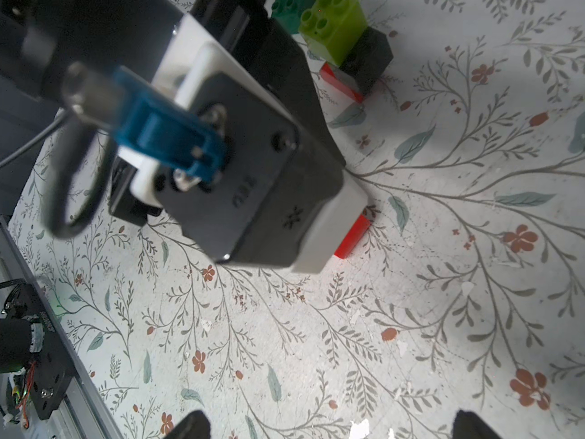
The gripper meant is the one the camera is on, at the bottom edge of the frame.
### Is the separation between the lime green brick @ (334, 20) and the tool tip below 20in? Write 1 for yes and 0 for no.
1

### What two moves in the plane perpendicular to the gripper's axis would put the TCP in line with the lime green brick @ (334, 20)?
left 0.1in, up 5.0in

